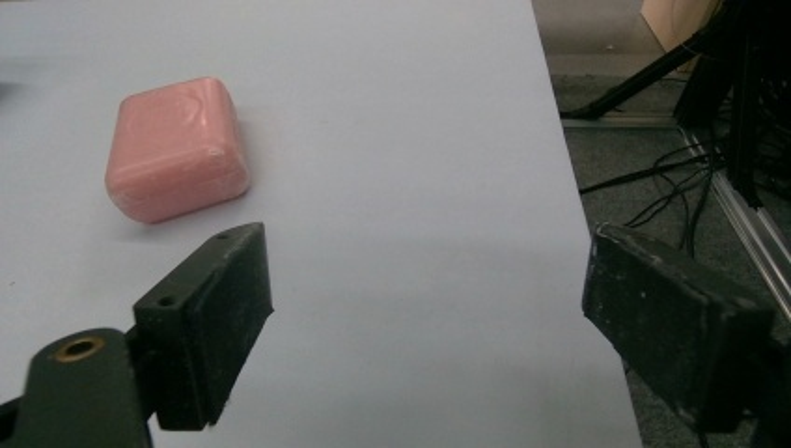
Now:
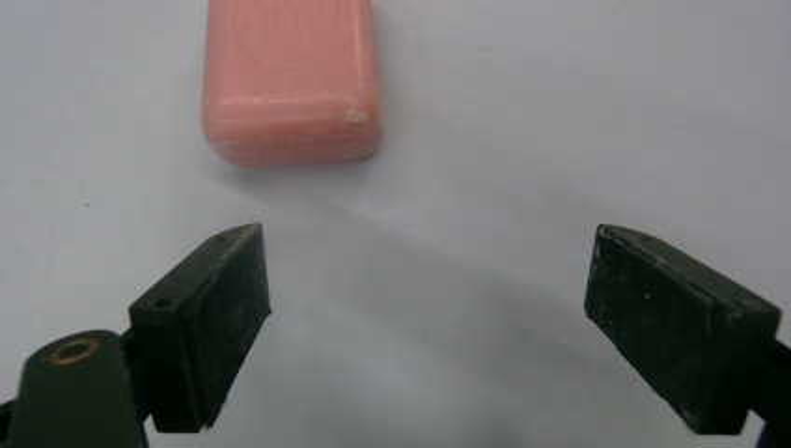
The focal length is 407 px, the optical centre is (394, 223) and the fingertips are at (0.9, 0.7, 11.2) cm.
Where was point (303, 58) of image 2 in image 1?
[177, 132]
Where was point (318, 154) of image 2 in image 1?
[197, 192]
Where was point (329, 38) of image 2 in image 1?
[196, 119]
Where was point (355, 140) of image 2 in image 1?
[221, 173]
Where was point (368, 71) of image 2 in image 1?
[223, 130]
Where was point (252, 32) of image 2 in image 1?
[144, 128]
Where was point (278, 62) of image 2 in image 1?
[161, 138]
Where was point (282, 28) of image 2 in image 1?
[164, 122]
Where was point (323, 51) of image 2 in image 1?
[192, 126]
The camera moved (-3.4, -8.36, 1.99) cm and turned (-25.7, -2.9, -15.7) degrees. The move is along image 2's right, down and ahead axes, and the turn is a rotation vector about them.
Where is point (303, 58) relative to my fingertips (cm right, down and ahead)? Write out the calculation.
In image 1: (177, 132)
Lens distortion: small
Without the rotation = (177, 132) rotated by (25.7, 2.9, 15.7) degrees = (216, -165)
Disparity in y = -165 − 58 = -223 px
Pixels from centre = -165 − 223 = -388 px
Depth = (focal length × move down − pixels from centre × move ahead) ÷ disparity = (407 × (-8.36) − (-388) × 1.99) ÷ (-223) = (-3402.52 − (-772.12)) ÷ (-223) = -2630.4 ÷ (-223) = 11.8 cm
Right of the camera = (x − centre x) × depth ÷ focal length = (303 − 394) × 11.8 ÷ 407 = -2.6 cm
Down from the camera = (y − centre y) × depth ÷ focal length = (58 − 223) × 11.8 ÷ 407 = -4.8 cm
From the fingertips = (right, down, depth) − fingertips = (-2.6, -4.8, 11.8) − (0.9, 0.7, 11.2) = (-3.5, -5.5, 0.6) cm
Is that point where the fingertips would close? no
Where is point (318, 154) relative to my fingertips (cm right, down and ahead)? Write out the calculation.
In image 1: (197, 192)
Lens distortion: small
Without the rotation = (197, 192) rotated by (25.7, 2.9, 15.7) degrees = (234, -69)
Disparity in y = -69 − 154 = -223 px
Pixels from centre = -69 − 223 = -292 px
Depth = (focal length × move down − pixels from centre × move ahead) ÷ disparity = (407 × (-8.36) − (-292) × 1.99) ÷ (-223) = (-3402.52 − (-581.08)) ÷ (-223) = -2821.44 ÷ (-223) = 12.7 cm
Right of the camera = (x − centre x) × depth ÷ focal length = (318 − 394) × 12.7 ÷ 407 = -2.4 cm
Down from the camera = (y − centre y) × depth ÷ focal length = (154 − 223) × 12.7 ÷ 407 = -2.2 cm
From the fingertips = (right, down, depth) − fingertips = (-2.4, -2.2, 12.7) − (0.9, 0.7, 11.2) = (-3.3, -2.9, 1.5) cm
Is that point where the fingertips would close? no
